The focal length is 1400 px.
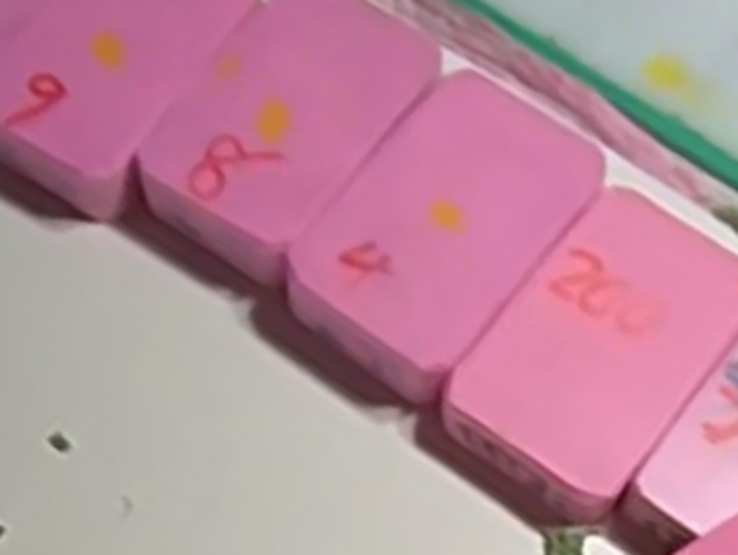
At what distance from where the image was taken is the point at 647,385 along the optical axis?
0.31 meters

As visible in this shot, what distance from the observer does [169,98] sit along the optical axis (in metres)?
0.34

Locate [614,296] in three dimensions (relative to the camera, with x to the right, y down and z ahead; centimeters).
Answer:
(5.5, 0.4, 32.2)

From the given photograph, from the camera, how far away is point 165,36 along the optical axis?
0.35m

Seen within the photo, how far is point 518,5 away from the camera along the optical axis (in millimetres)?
373

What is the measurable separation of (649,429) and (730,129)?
0.288 feet

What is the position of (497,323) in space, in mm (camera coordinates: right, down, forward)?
(29, 10, 317)

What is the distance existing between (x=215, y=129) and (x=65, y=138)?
3.6 centimetres

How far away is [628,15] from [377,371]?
0.12 metres

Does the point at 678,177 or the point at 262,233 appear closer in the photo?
the point at 262,233

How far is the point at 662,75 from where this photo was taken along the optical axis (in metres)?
0.36

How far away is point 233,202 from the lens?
328 mm

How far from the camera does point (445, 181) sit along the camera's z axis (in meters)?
0.33

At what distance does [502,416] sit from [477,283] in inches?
1.24

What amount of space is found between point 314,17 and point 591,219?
0.09 meters

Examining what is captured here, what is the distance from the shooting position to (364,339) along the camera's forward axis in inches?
12.53

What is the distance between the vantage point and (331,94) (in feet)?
1.12

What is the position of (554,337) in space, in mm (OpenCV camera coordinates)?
(41, 14, 317)

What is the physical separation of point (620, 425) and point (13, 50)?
0.560 ft

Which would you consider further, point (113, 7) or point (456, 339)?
point (113, 7)
